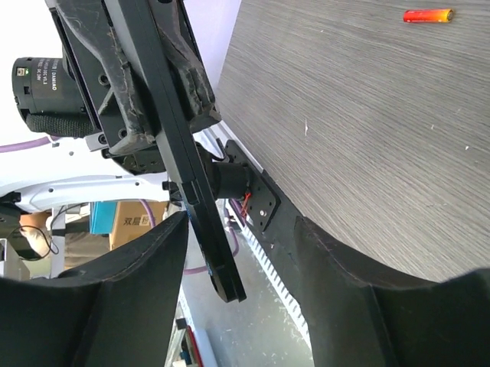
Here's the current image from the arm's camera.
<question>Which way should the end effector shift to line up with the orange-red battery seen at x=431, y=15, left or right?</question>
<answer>Right</answer>
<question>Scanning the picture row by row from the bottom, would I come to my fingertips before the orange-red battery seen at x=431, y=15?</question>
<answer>Yes</answer>
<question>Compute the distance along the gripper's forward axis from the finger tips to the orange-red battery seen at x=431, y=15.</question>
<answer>19.8 centimetres</answer>
